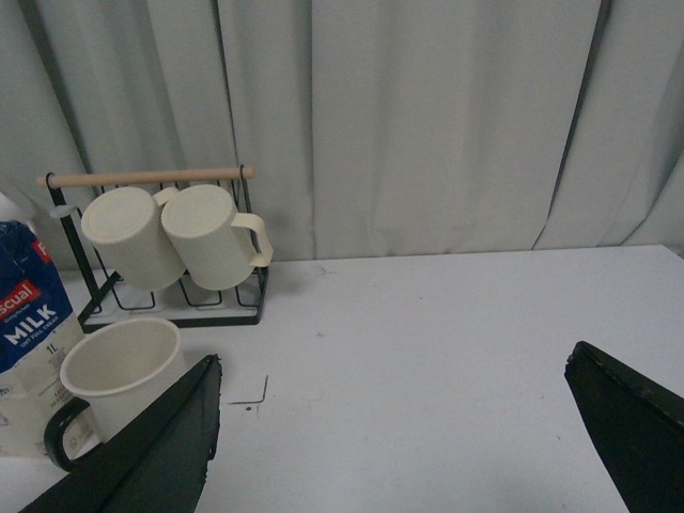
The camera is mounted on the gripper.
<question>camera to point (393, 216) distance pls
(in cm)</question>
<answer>60.5 cm</answer>
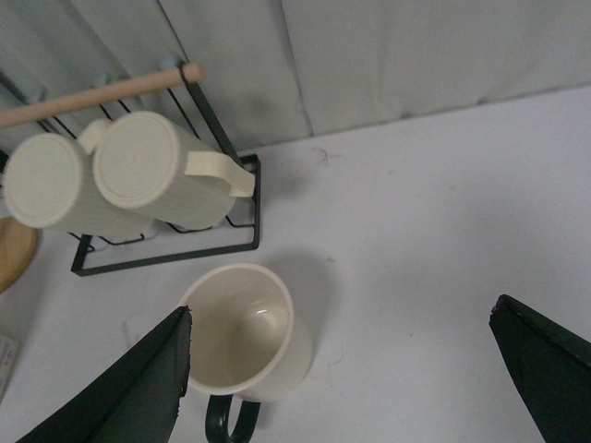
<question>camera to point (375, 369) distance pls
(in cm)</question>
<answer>30.3 cm</answer>
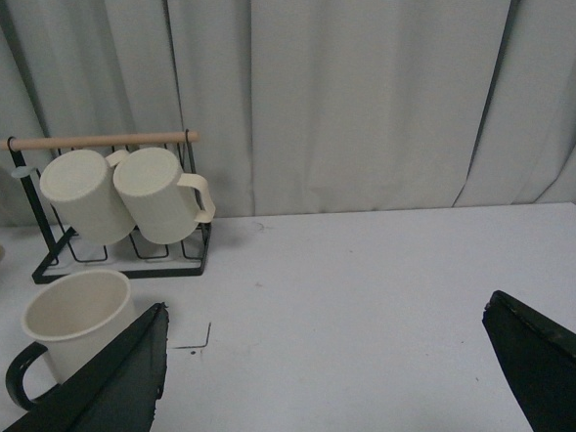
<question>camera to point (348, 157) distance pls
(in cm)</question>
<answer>58.8 cm</answer>
